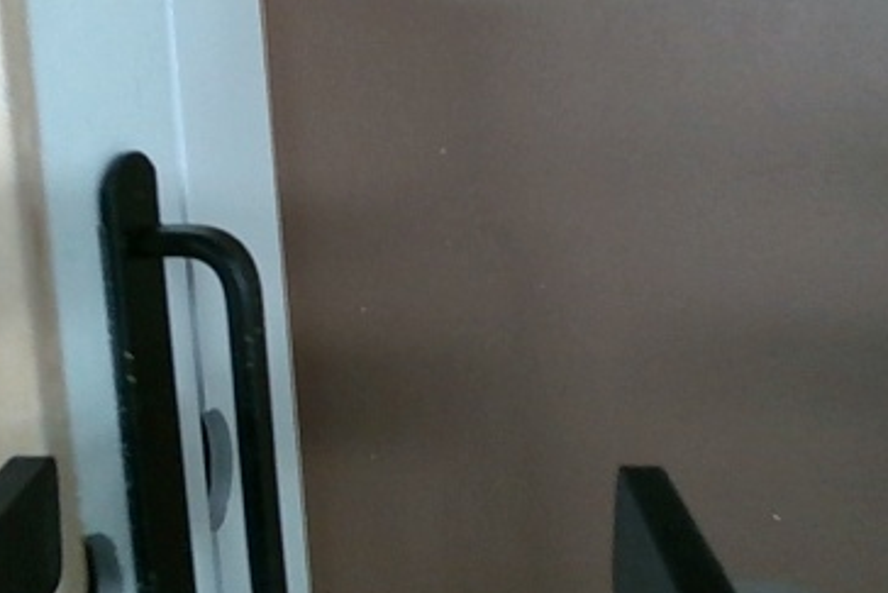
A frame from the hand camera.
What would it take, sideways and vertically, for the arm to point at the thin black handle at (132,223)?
2 in to the left; 2 in up
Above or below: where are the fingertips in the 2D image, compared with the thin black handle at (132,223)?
below
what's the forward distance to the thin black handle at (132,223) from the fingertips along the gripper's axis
roughly 3 in
